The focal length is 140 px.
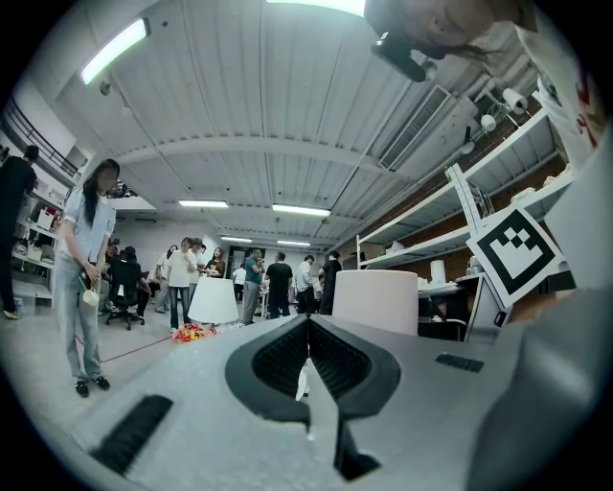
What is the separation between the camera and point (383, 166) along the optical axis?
188.3 cm

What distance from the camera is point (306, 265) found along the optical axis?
340.3 centimetres

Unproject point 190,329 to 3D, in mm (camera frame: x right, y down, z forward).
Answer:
(-419, 306, 393)

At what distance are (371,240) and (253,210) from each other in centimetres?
317.9

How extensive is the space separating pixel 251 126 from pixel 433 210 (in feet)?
8.520

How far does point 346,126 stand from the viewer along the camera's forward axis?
157.5 centimetres

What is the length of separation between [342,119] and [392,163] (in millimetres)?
933

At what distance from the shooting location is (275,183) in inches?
113.60

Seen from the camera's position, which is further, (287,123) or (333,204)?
(333,204)

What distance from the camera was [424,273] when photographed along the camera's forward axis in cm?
183.2

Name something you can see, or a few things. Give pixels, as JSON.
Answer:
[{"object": "cup", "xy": [374, 298]}]

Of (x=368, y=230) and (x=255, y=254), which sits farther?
(x=368, y=230)

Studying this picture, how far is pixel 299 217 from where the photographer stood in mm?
4408

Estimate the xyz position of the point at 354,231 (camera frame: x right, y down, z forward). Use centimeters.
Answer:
(152.7, -41.0, 442.4)

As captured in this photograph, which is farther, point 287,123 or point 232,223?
point 232,223

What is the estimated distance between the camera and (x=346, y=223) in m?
4.682

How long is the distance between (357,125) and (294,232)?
4.605m

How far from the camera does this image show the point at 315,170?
2469mm
